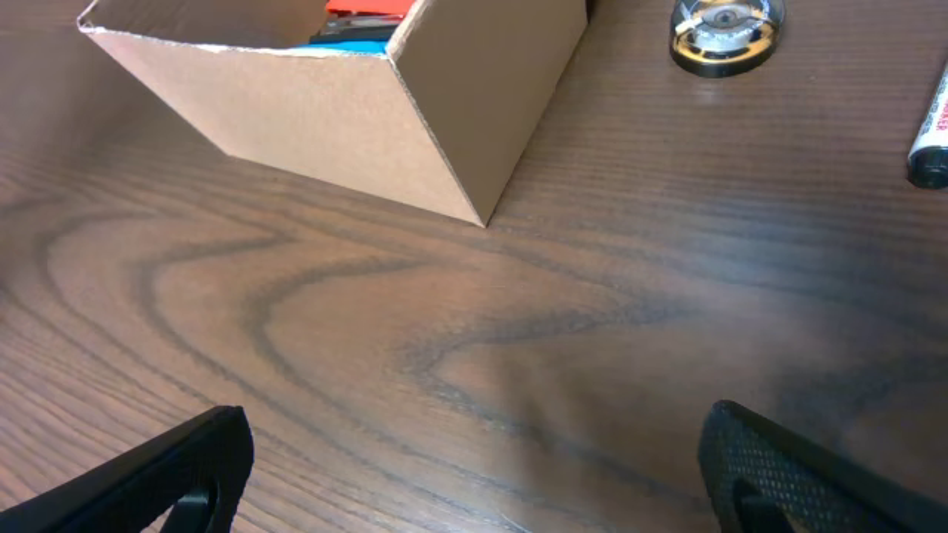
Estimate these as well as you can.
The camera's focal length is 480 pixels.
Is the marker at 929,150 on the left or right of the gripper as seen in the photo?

right

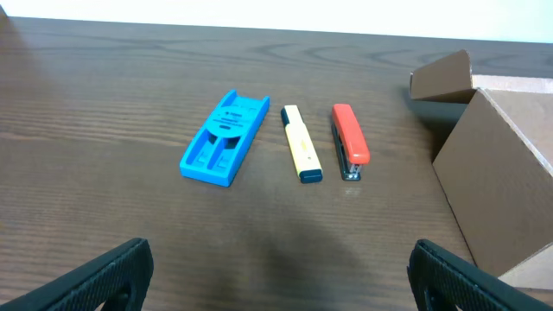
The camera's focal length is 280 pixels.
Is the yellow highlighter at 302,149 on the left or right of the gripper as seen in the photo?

right

